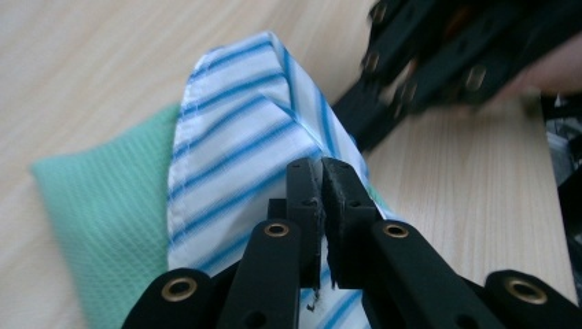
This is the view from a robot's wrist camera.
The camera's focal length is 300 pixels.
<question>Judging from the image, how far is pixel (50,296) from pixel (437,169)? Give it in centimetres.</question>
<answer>20.4 centimetres</answer>
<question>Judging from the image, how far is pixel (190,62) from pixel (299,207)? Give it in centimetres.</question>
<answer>15.6 centimetres</answer>
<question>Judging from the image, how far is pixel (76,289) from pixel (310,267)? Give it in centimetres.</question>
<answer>10.3 centimetres</answer>
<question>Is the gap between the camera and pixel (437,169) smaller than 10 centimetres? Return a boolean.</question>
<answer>false</answer>
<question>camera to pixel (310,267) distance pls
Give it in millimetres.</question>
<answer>74 millimetres</answer>
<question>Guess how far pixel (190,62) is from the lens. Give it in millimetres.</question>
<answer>192 millimetres</answer>
